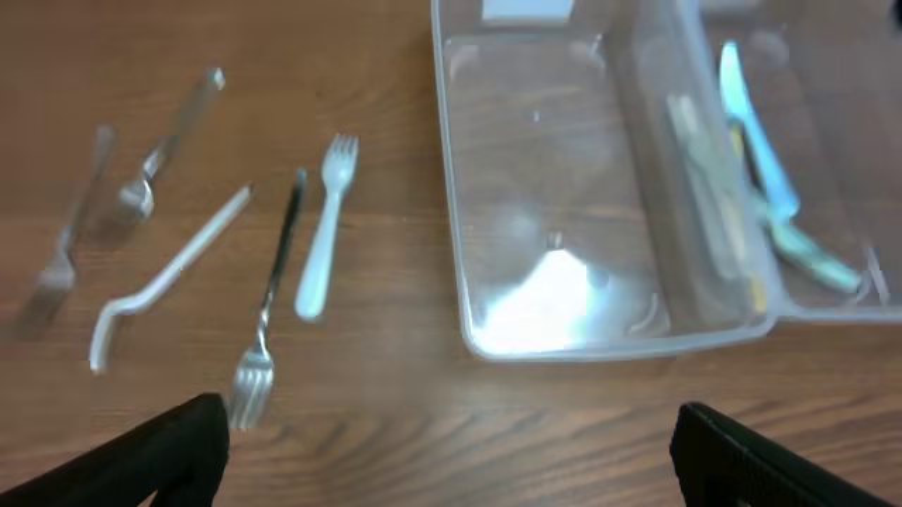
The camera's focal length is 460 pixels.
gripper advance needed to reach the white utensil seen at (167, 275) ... 23.3 cm
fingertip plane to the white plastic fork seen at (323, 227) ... 26.6 cm
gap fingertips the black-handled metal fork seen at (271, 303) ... 28.5 cm
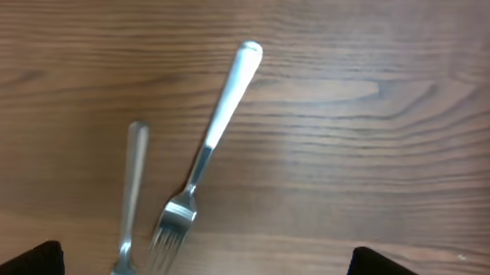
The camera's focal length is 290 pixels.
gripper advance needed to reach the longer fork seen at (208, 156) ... 13.3 cm
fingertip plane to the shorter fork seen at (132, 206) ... 12.6 cm
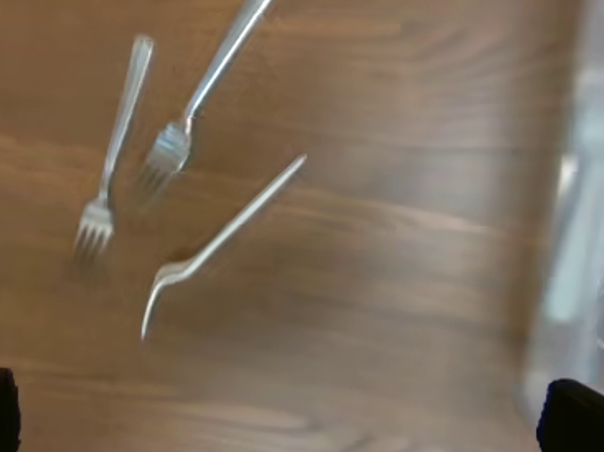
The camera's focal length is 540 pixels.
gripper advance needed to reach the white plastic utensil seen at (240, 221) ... 26.0 cm
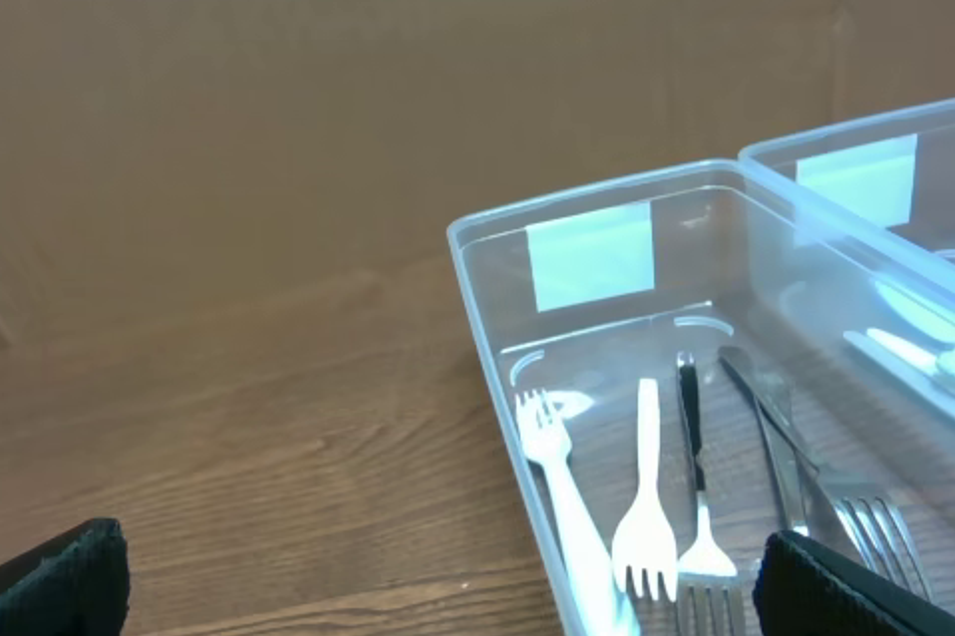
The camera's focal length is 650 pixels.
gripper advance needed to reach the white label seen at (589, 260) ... 32.5 cm
